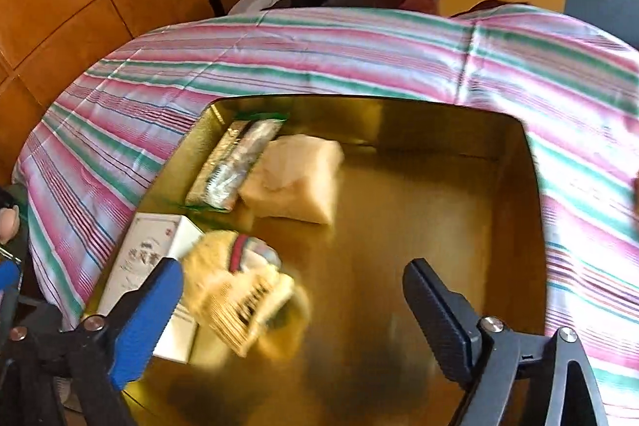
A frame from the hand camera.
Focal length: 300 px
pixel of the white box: (148, 245)
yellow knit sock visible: Yes.
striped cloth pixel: (393, 55)
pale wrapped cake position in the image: (295, 180)
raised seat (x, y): Can't see any raised seat.
